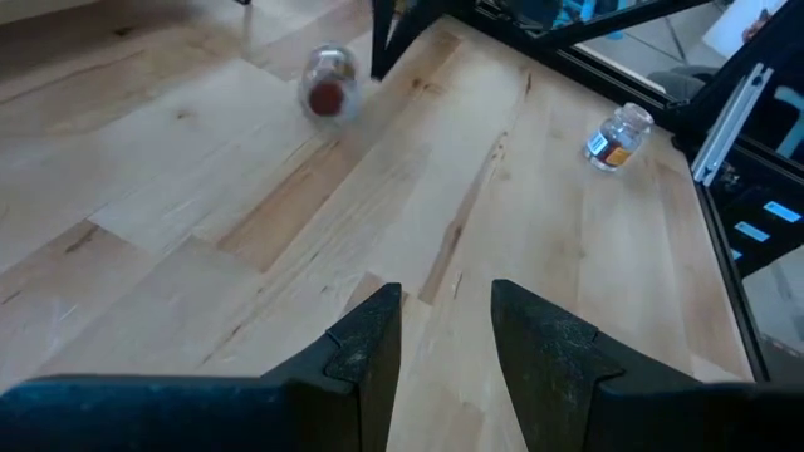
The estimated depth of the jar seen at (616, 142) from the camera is 39.3cm.
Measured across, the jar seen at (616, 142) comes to 4.1cm.
